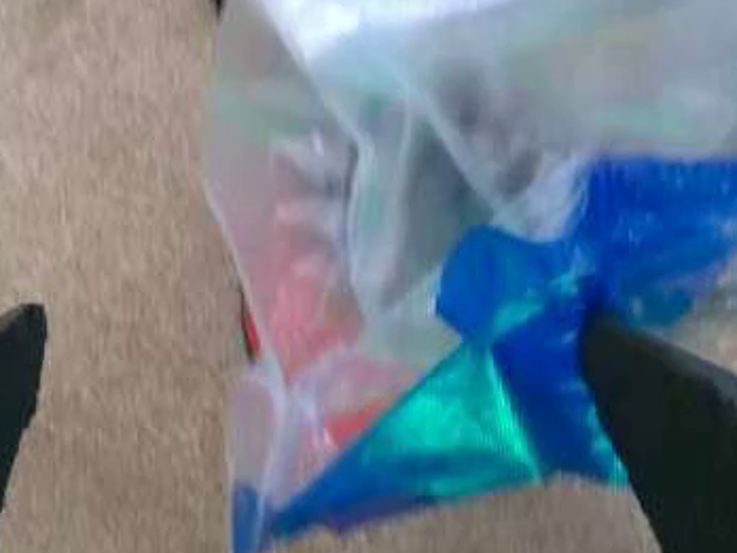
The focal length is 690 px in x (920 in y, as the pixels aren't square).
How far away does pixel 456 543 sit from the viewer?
45.7cm

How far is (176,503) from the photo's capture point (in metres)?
0.405

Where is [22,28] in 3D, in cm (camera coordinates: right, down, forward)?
(-24.7, -13.4, 46.7)

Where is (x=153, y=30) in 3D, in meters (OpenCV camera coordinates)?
(-0.161, -0.138, 0.505)

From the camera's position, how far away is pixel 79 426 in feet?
1.307

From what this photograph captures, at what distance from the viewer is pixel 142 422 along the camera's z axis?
414 millimetres

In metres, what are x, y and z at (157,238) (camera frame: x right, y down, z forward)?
(-0.143, -0.020, 0.456)

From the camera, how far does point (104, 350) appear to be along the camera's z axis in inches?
16.51

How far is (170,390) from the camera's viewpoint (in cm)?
42.7

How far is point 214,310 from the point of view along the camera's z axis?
1.489ft

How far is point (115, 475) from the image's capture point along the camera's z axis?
39.8cm

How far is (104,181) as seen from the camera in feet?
1.490
